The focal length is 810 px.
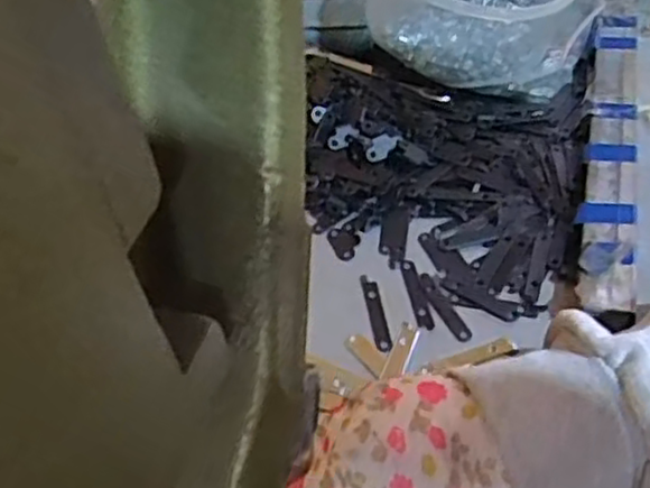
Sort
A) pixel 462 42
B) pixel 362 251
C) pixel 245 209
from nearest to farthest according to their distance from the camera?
pixel 245 209, pixel 362 251, pixel 462 42

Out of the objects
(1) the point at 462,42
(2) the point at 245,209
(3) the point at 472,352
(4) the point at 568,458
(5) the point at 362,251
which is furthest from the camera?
(1) the point at 462,42

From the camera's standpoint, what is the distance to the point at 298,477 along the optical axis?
0.322 metres

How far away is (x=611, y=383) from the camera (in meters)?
0.305

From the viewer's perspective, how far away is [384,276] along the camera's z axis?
1.527ft

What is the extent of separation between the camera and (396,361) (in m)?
0.422

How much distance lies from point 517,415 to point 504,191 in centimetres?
22.1

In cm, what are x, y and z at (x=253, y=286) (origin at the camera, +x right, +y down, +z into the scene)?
(-1.3, 0.8, 15.5)

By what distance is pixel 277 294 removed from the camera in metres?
0.157

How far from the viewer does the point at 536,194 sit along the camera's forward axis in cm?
49.0

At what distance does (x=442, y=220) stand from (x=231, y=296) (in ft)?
1.142

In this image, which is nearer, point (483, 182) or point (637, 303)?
point (637, 303)

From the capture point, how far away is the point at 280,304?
0.520ft

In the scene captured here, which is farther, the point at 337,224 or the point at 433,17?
the point at 433,17

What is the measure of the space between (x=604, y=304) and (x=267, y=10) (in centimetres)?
30.6

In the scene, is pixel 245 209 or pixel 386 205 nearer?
pixel 245 209

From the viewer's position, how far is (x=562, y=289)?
1.449 feet

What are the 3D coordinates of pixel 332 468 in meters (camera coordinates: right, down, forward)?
(0.003, 0.084, 0.305)

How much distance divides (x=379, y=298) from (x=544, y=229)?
10.7 cm

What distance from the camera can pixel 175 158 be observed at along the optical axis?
6.18 inches

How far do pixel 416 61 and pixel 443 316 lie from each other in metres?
0.210

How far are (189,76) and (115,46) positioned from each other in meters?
0.014

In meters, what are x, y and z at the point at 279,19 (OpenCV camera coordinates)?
(-0.008, -0.041, 0.146)
